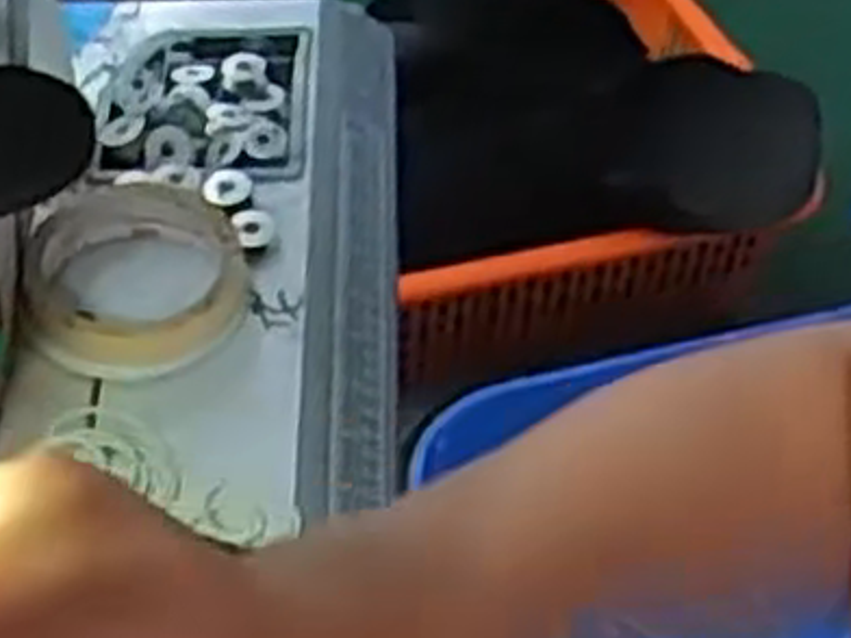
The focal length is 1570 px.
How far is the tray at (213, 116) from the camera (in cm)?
75.4
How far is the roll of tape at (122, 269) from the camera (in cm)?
65.1
